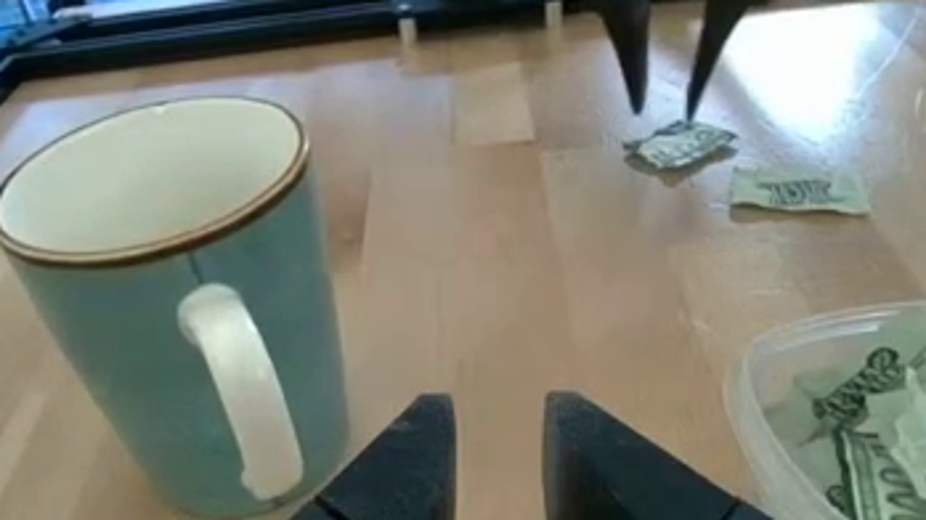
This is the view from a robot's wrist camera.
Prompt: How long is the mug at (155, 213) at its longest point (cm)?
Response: 13.8 cm.

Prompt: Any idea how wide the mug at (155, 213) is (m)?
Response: 0.081 m.

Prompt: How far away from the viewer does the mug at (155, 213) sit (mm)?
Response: 266 mm.

